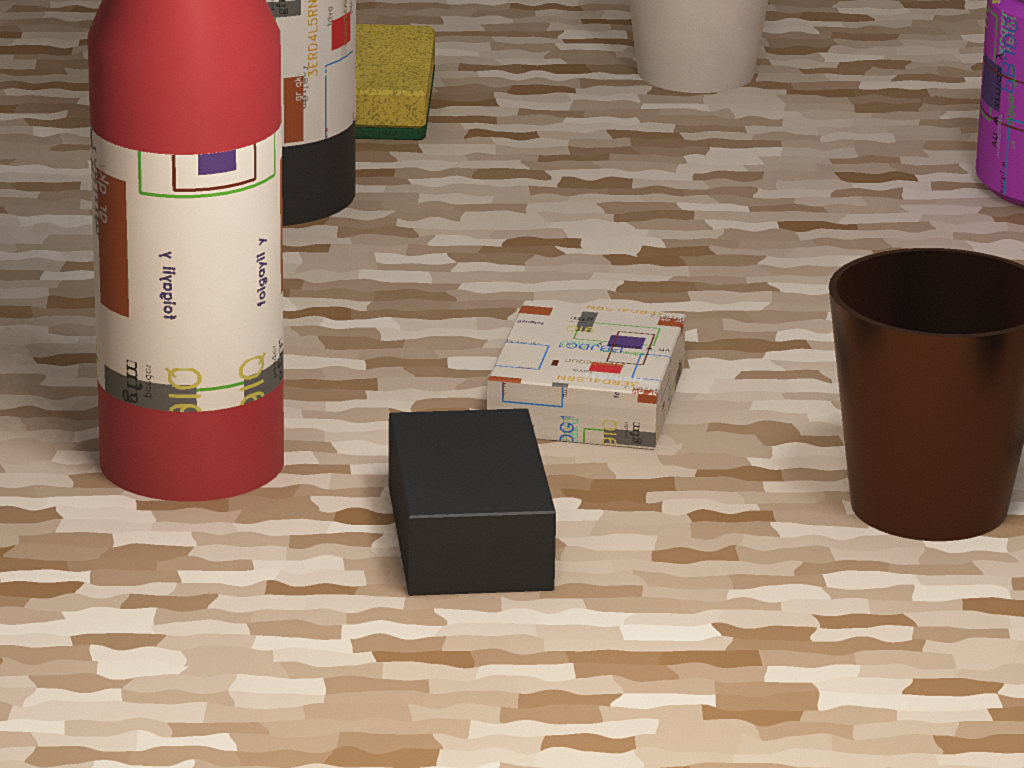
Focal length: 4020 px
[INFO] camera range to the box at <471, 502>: 155 centimetres
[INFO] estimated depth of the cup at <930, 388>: 156 centimetres
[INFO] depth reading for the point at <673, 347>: 171 centimetres
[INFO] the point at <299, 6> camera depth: 185 centimetres
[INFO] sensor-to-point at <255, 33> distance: 156 centimetres
